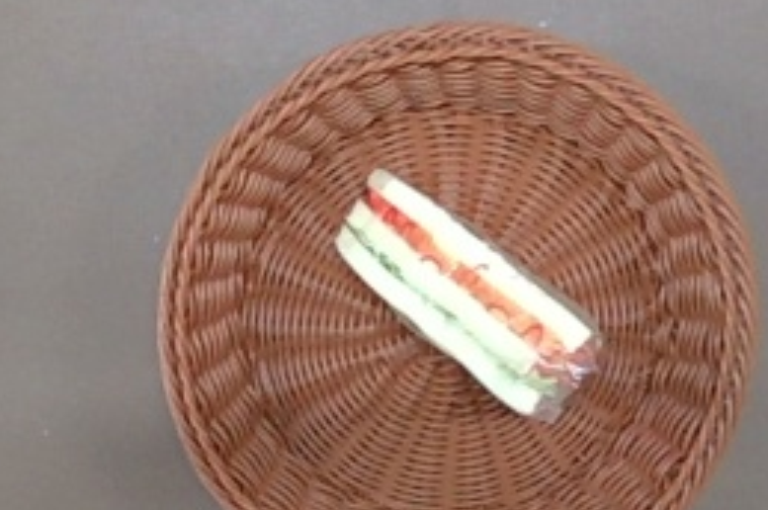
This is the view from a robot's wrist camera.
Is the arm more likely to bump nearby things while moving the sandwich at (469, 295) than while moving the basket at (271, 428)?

No.

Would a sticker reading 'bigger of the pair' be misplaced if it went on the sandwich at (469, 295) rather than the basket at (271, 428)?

Yes.

